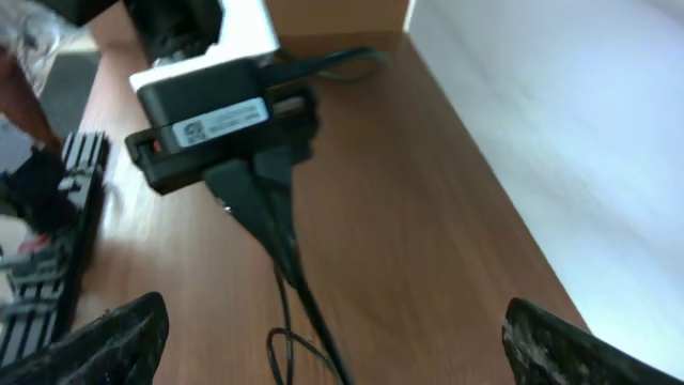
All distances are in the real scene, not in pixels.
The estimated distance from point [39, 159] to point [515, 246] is seventy-three centimetres.
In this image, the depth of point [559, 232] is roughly fifty-six centimetres.
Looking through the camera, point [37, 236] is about fifty centimetres away.
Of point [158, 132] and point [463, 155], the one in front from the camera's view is point [158, 132].
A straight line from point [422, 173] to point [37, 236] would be sixty-four centimetres long.
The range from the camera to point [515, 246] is sixty-one centimetres.
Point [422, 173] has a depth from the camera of sixty-nine centimetres.
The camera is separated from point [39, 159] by forty-four centimetres.
